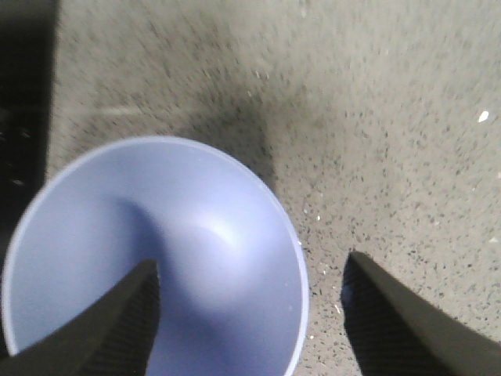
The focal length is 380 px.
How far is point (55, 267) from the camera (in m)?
0.204
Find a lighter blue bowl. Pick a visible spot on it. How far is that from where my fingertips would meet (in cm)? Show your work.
Where the fingertips would meet: at (255, 284), depth ~ 11.7 cm
Lighter blue bowl: at (171, 200), depth ~ 24.1 cm
Forward = object depth - fingertip depth = 24.1 - 11.7 = 12.4 cm
Right of the fingertips ~ -5.3 cm
Down from the fingertips ~ -1.9 cm
Distance = sqrt(forward**2 + right**2 + down**2) = sqrt(12.4**2 + (-5.3)**2 + (-1.9)**2) = 13.6 cm
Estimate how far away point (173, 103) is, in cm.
26.9
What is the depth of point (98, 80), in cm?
27.8
